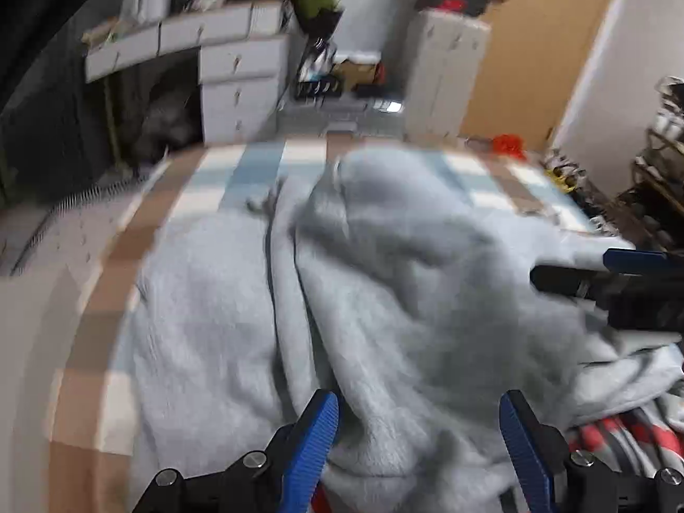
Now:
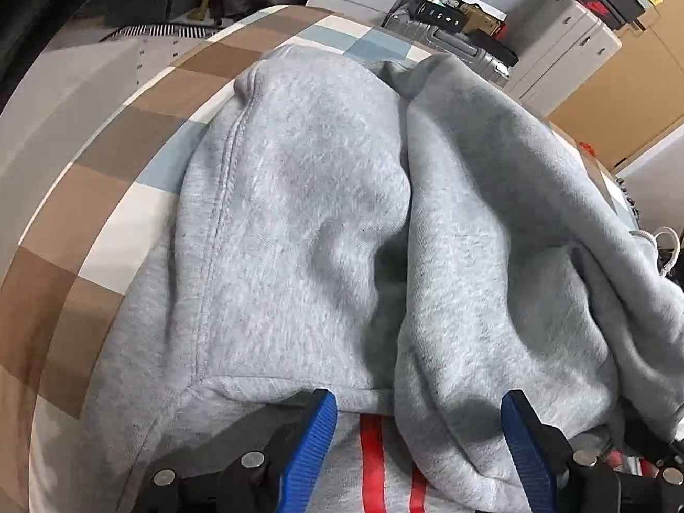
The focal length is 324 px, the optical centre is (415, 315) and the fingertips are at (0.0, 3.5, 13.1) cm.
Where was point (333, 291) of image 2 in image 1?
[250, 407]
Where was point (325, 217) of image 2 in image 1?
[226, 360]
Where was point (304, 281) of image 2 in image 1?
[231, 406]
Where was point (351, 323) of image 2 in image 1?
[270, 423]
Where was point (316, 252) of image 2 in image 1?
[231, 385]
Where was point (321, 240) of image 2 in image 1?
[231, 376]
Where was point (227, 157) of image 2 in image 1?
[151, 348]
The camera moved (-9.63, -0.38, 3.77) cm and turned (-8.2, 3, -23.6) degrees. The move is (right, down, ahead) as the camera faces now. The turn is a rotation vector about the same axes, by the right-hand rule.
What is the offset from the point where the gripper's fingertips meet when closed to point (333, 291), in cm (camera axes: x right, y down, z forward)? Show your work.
Same point in image 1: (250, 407)
Lens distortion: too large to triangulate
Depth by eye ~ 12.8 cm
Right of the camera = (x - centre x) * depth / focal length = (333 - 415) * 12.8 / 324 = -3.2 cm
Down from the camera = (y - centre y) * depth / focal length = (291 - 315) * 12.8 / 324 = -0.9 cm
Offset = (right, down, depth) - fingertips = (-3.2, -0.9, 12.8) - (0.0, 3.5, 13.1) = (-3.2, -4.4, -0.3) cm
Between the fingers? no
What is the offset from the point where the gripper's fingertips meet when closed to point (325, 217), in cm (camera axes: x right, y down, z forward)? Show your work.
Same point in image 1: (226, 360)
Lens distortion: too large to triangulate
Depth by eye ~ 13.3 cm
Right of the camera ~ -3.9 cm
Down from the camera ~ -4.3 cm
Offset = (right, down, depth) - fingertips = (-3.9, -4.3, 13.3) - (0.0, 3.5, 13.1) = (-3.9, -7.8, 0.2) cm
Between the fingers? no
